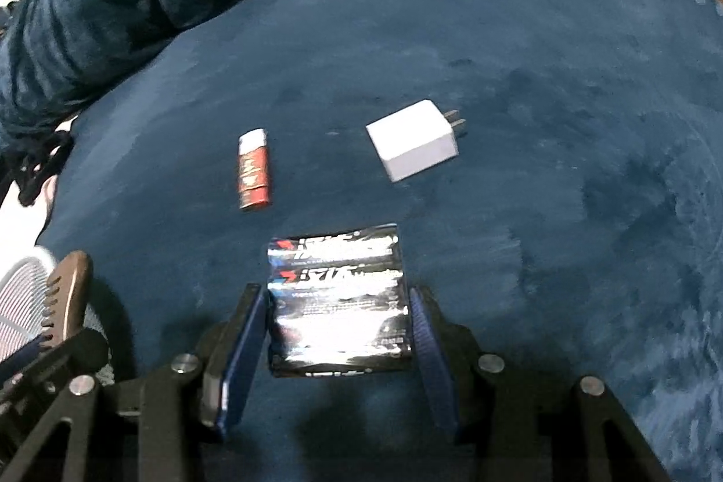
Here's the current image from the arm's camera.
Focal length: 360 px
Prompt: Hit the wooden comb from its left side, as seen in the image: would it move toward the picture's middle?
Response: Yes

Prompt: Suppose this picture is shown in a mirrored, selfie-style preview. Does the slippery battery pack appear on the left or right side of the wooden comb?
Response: Left

